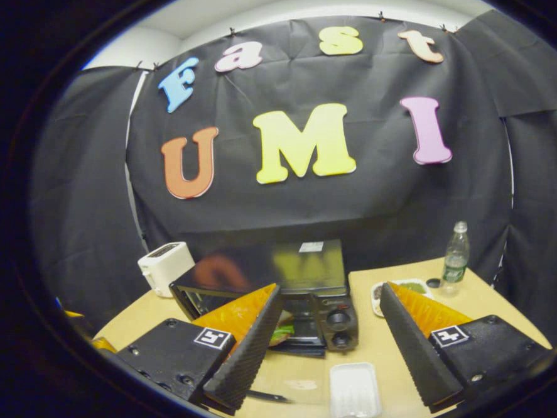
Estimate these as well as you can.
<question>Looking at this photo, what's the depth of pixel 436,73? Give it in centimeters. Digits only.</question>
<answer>43.6</answer>
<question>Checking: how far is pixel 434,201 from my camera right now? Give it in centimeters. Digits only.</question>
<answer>55.6</answer>
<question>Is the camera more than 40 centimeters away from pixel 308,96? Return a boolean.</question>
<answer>true</answer>
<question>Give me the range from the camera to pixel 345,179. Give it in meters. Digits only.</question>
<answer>0.632</answer>
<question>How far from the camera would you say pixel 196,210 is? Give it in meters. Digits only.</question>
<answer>0.773</answer>
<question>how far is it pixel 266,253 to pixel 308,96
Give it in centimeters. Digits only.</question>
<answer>62.0</answer>
